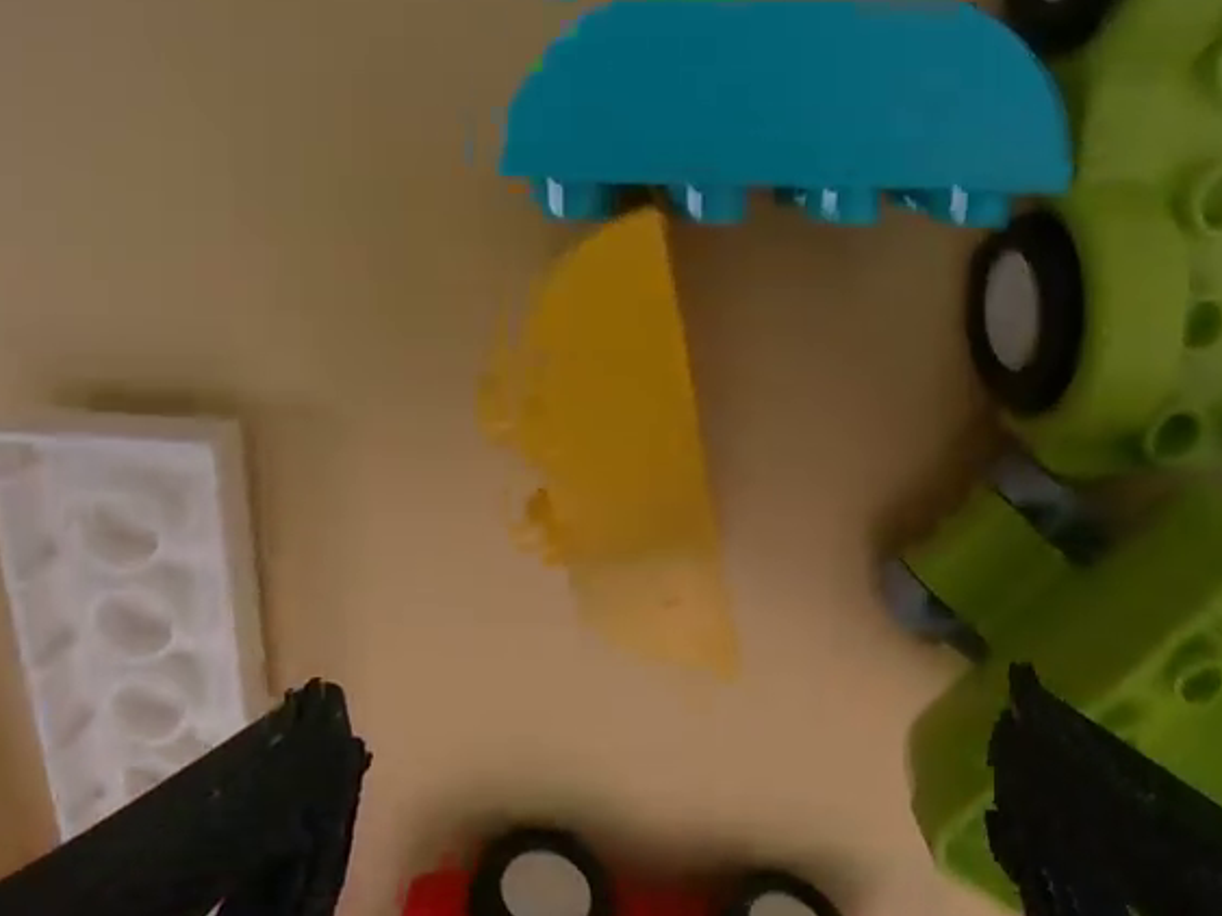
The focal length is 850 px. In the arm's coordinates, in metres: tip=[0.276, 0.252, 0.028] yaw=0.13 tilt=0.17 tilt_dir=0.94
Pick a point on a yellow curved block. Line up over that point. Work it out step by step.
Yellow curved block: pixel (637, 443)
Spot straight below the gripper: (646, 605)
Error right in the image ≈ -0.001 m
Error up in the image ≈ 0.025 m
Image right, in the arm's axes = (cos(yaw), sin(yaw)) = (cos(0.13), sin(0.13)) = (0.992, 0.130)
Image up, in the arm's axes = (-sin(yaw), cos(yaw)) = (-0.130, 0.992)
Move = error right × image right + error up × image up = -0.001 × (0.992, 0.130) + 0.025 × (-0.130, 0.992) = (-0.004, 0.025) m
Target = tip + move = (0.276, 0.252) + (-0.004, 0.025) = (0.272, 0.277) m
Length of the move = √((-0.004)² + 0.025²) = 0.025 m
Lined up before the move (within 0.02 m)? 0.025 ≥ 0.02, so no
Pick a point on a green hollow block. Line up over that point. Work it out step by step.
Green hollow block: pixel (1147, 691)
Spot straight below the gripper: (646, 605)
Error right in the image ≈ 0.064 m
Error up in the image ≈ -0.006 m
Image right, in the arm's axes = (cos(yaw), sin(yaw)) = (cos(0.13), sin(0.13)) = (0.992, 0.130)
Image up, in the arm's axes = (-sin(yaw), cos(yaw)) = (-0.130, 0.992)
Move = error right × image right + error up × image up = 0.064 × (0.992, 0.130) + (-0.006) × (-0.130, 0.992) = (0.064, 0.002) m
Target = tip + move = (0.276, 0.252) + (0.064, 0.002) = (0.340, 0.254) m
Length of the move = √(0.064² + 0.002²) = 0.064 m
Lined up before the move (within 0.02 m)? 0.064 ≥ 0.02, so no
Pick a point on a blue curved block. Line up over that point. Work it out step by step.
Blue curved block: pixel (788, 105)
Spot straight below the gripper: (646, 605)
Error right in the image ≈ 0.017 m
Error up in the image ≈ 0.066 m
Image right, in the arm's axes = (cos(yaw), sin(yaw)) = (cos(0.13), sin(0.13)) = (0.992, 0.130)
Image up, in the arm's axes = (-sin(yaw), cos(yaw)) = (-0.130, 0.992)
Move = error right × image right + error up × image up = 0.017 × (0.992, 0.130) + 0.066 × (-0.130, 0.992) = (0.008, 0.068) m
Target = tip + move = (0.276, 0.252) + (0.008, 0.068) = (0.284, 0.320) m
Length of the move = √(0.008² + 0.068²) = 0.068 m
Lined up before the move (within 0.02 m)? 0.068 ≥ 0.02, so no
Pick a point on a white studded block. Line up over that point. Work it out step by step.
White studded block: pixel (129, 602)
Spot straight below the gripper: (646, 605)
Error right in the image ≈ -0.083 m
Error up in the image ≈ -0.007 m
Image right, in the arm's axes = (cos(yaw), sin(yaw)) = (cos(0.13), sin(0.13)) = (0.992, 0.130)
Image up, in the arm's axes = (-sin(yaw), cos(yaw)) = (-0.130, 0.992)
Move = error right × image right + error up × image up = -0.083 × (0.992, 0.130) + (-0.007) × (-0.130, 0.992) = (-0.081, -0.018) m
Target = tip + move = (0.276, 0.252) + (-0.081, -0.018) = (0.195, 0.234) m
Length of the move = √((-0.081)² + (-0.018)²) = 0.083 m
Lined up before the move (within 0.02 m)? 0.083 ≥ 0.02, so no
